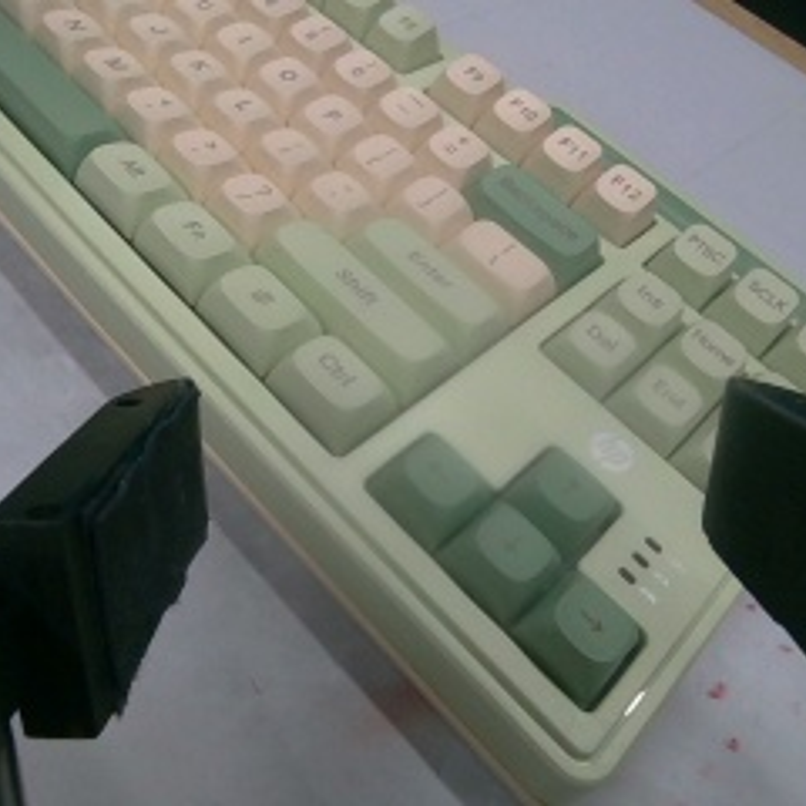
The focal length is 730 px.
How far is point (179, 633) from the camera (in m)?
0.14
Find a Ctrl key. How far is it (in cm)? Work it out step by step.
Pixel: (324, 381)
Edges: (292, 352), (370, 430)
Apparent span = sqrt((370 - 292)^2 + (430 - 352)^2) = 110 px
Real span ≈ 2.2 cm
Distance = focal length * real span / apparent span = 730 * 2.2 / 110 = 14.6 cm
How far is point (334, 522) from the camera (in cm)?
13.9
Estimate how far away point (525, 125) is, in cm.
20.3
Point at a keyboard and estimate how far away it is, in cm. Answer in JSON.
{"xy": [354, 236], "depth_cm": 17.3}
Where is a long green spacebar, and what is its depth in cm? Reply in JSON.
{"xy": [62, 119], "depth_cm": 17.1}
